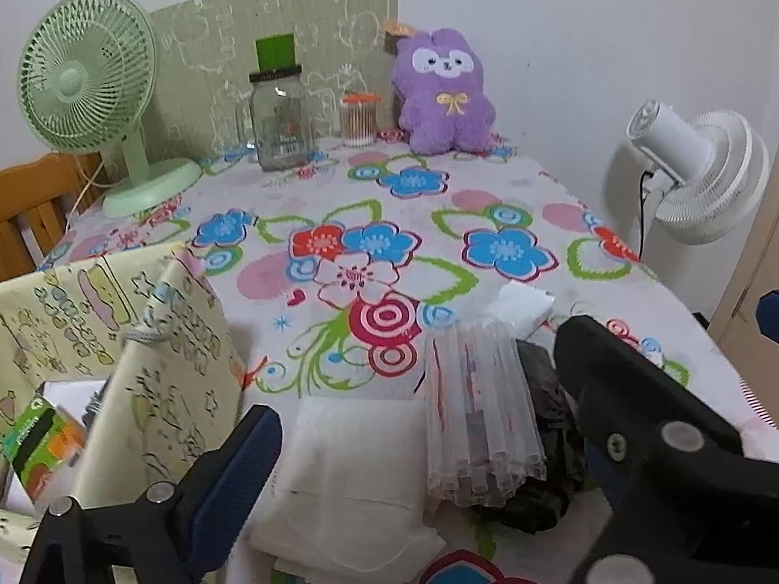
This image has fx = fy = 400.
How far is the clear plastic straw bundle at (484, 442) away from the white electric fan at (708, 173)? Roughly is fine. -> about 0.69 meters
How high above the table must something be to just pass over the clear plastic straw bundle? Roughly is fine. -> about 0.05 meters
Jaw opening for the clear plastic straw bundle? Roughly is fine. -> about 0.04 meters
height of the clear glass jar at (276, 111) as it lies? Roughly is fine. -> about 0.13 meters
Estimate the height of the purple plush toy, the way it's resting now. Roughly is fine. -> about 0.15 meters
